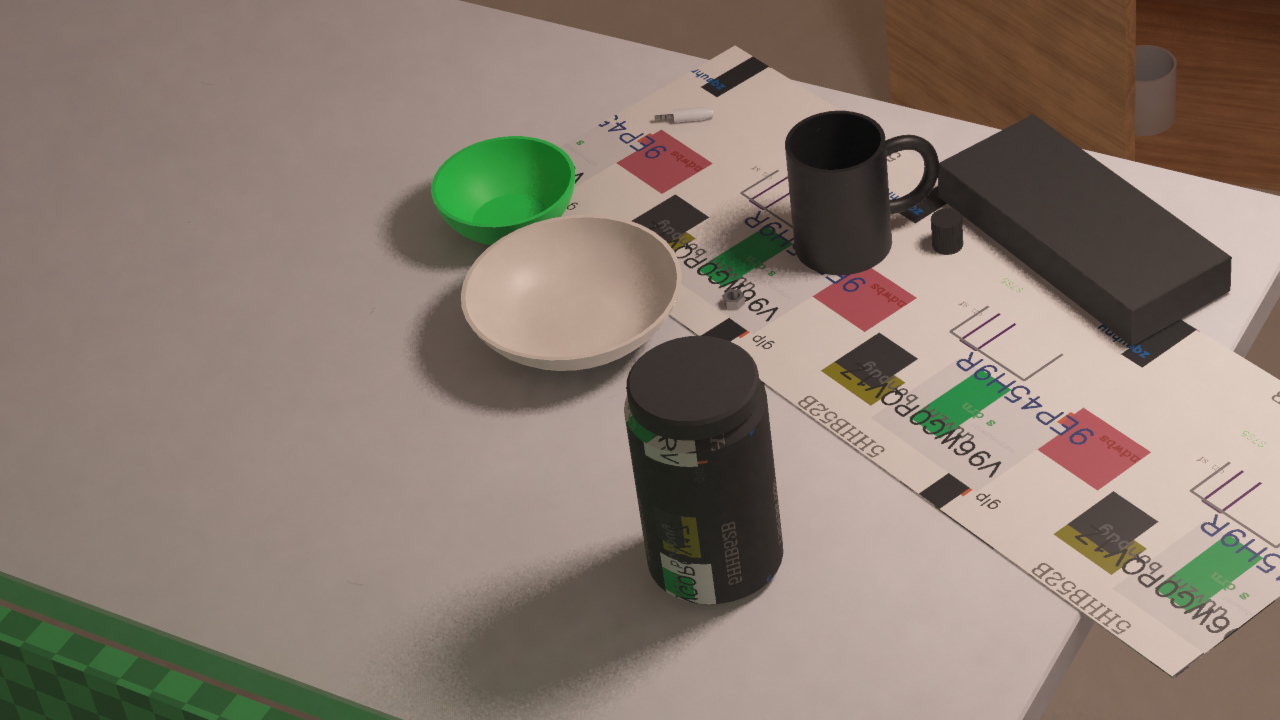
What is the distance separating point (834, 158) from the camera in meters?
1.920

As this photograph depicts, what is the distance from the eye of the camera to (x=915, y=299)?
188.0 centimetres

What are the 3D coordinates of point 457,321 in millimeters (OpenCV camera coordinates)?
(-122, -26, 1916)

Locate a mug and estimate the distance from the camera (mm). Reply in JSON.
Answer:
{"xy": [847, 190], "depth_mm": 1859}

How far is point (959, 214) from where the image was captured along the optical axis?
190.3 cm

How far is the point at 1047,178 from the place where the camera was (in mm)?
1910

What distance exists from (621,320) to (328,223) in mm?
248

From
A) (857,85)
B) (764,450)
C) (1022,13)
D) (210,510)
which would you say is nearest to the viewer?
(764,450)

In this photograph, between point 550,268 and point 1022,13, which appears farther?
point 1022,13

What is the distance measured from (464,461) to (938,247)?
1.153 feet

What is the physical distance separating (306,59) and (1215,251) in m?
0.715

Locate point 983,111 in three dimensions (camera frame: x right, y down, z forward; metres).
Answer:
(0.374, -0.270, 3.128)

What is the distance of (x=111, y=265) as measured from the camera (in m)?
2.001

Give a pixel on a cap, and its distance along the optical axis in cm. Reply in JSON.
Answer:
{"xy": [947, 231], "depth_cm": 189.6}

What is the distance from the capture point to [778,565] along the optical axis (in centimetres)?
170.6

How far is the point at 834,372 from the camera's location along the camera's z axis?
1836mm

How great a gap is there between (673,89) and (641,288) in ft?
0.760

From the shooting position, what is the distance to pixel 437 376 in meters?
1.877
